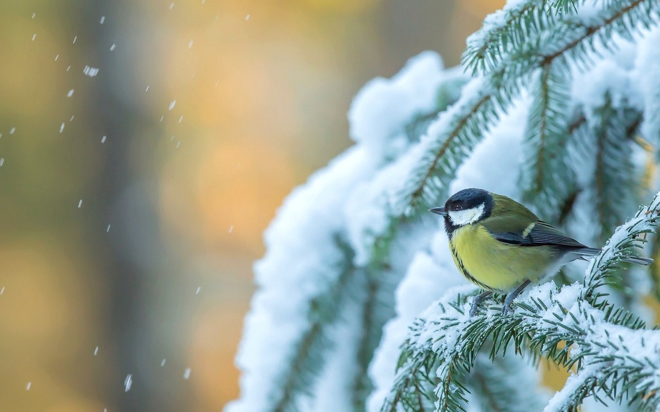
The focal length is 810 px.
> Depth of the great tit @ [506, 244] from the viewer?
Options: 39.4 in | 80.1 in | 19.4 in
19.4 in
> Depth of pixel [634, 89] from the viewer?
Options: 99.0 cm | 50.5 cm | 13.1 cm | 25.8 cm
50.5 cm
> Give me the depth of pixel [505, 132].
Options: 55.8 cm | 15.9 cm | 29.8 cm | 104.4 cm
55.8 cm
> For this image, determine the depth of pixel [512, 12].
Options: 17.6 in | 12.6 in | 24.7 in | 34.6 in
17.6 in
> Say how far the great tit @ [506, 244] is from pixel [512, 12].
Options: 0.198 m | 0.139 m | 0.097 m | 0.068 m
0.139 m
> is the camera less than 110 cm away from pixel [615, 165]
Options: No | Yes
Yes
